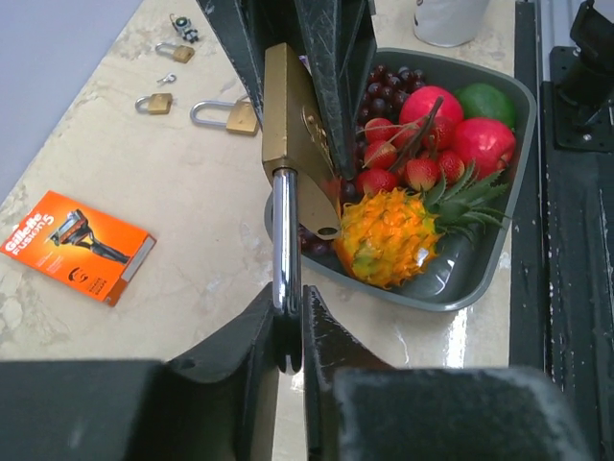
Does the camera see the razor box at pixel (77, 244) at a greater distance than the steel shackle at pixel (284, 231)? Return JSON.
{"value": true}
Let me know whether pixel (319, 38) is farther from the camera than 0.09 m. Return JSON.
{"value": true}
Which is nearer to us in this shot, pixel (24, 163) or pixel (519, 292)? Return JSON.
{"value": "pixel (519, 292)"}
